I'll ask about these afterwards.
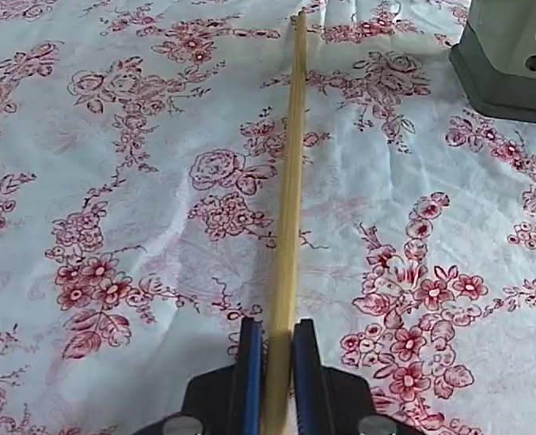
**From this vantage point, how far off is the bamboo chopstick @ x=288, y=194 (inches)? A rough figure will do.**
Depth: 6 inches.

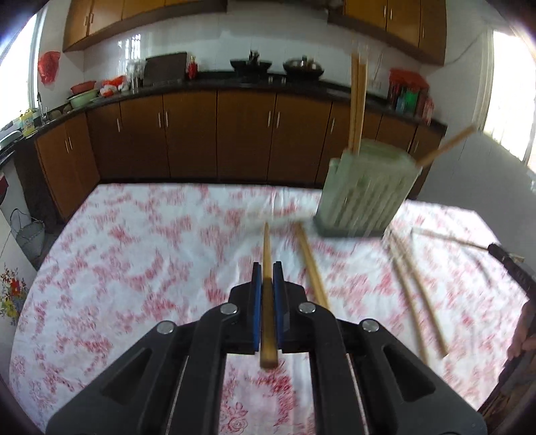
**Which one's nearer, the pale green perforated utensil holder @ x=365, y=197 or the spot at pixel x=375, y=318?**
Pretty sure it's the spot at pixel x=375, y=318.

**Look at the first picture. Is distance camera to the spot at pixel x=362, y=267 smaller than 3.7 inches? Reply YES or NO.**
NO

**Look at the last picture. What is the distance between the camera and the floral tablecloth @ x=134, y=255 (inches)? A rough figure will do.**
It's about 9 inches away.

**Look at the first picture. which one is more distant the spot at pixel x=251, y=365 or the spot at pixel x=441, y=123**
It would be the spot at pixel x=441, y=123.

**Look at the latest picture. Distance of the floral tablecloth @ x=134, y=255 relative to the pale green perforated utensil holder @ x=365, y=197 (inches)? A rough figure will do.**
I get 13 inches.

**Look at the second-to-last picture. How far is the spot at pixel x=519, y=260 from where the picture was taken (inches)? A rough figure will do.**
6 inches, roughly.

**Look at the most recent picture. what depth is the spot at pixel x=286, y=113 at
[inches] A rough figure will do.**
It's 47 inches away.

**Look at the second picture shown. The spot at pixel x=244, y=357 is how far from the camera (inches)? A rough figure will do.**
6 inches or so.

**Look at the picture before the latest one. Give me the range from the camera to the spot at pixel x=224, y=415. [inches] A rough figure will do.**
It's about 3 inches away.

